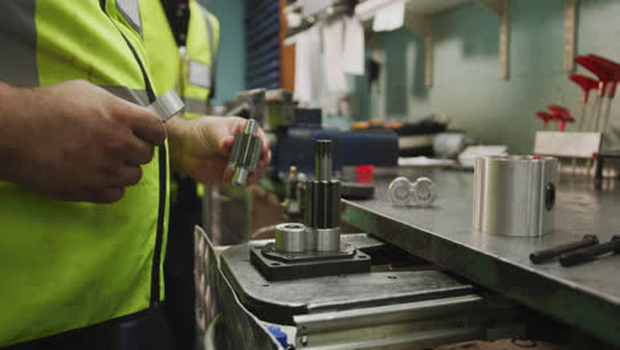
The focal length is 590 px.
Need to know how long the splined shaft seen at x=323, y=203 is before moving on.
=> about 4.5 inches
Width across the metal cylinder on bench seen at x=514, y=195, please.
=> about 3.6 inches
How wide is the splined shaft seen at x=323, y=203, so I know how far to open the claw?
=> about 1.4 inches
